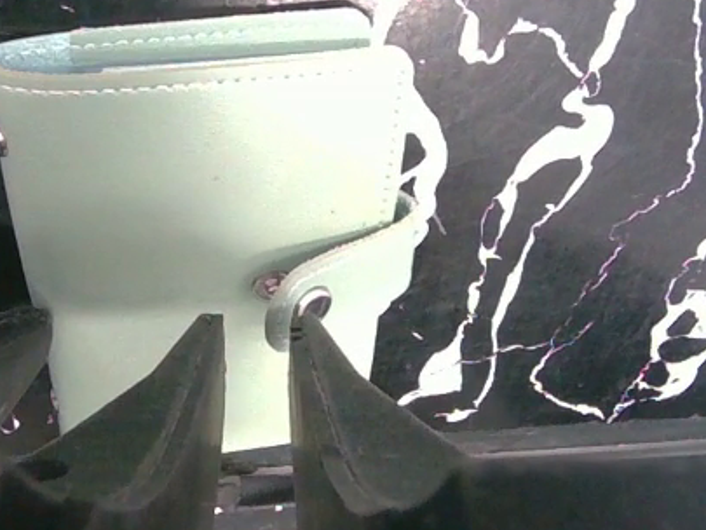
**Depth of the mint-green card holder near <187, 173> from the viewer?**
143 mm

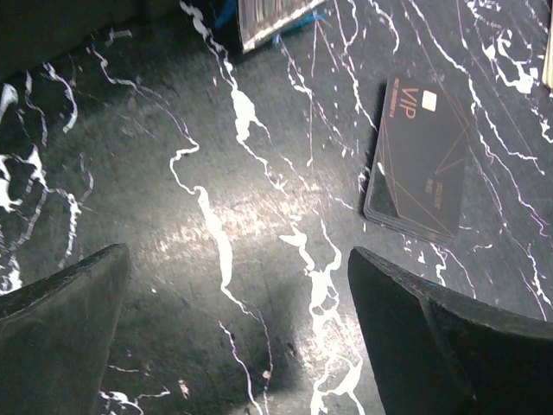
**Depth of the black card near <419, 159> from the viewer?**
212 mm

